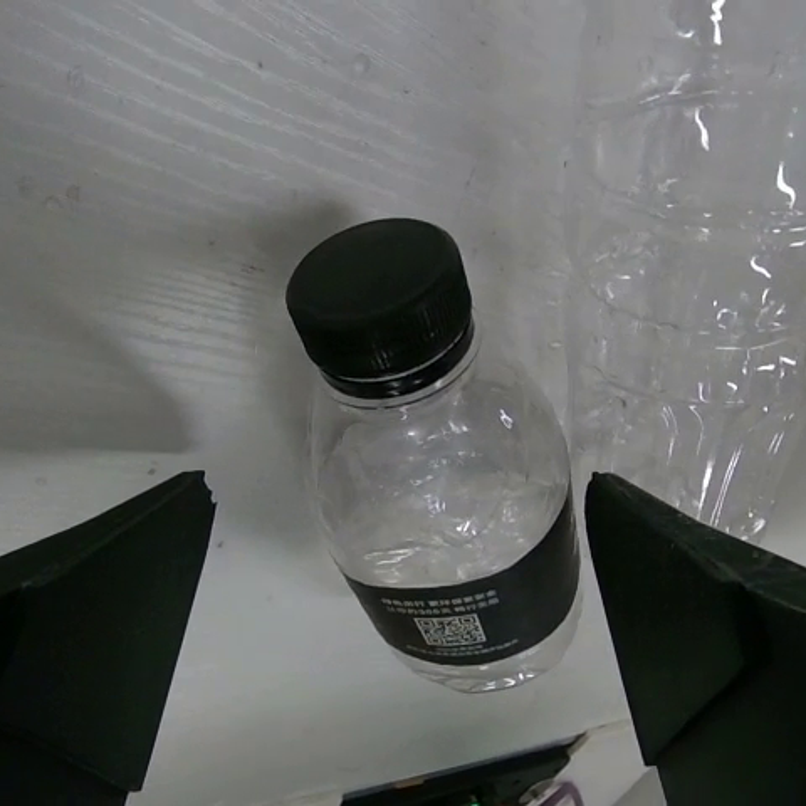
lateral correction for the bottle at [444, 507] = right
